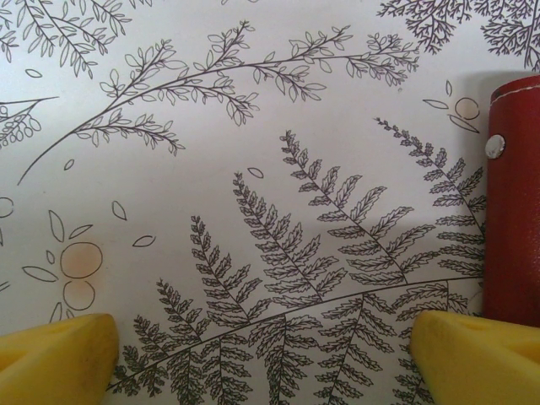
[request] What's farther from the viewpoint: the spot at pixel 194,56 or the spot located at 515,219?
[reply] spot at pixel 194,56
[request] I want to know how far the spot at pixel 264,390 is from the camera. Use metres. Roughly is fine.
[reply] 0.09
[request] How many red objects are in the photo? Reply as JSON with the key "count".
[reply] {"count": 1}
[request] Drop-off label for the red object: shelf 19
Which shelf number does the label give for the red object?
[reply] The label gives shelf 19.
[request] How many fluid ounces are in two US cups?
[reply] There are 16 US fluid ounces in two US cups.
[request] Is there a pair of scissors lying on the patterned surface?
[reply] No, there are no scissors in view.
[request] From the camera, how far is the spot at pixel 132,156 in metres? Roughly is fine.
[reply] 0.10
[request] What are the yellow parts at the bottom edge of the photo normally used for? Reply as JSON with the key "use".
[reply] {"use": "gripping and picking up objects"}
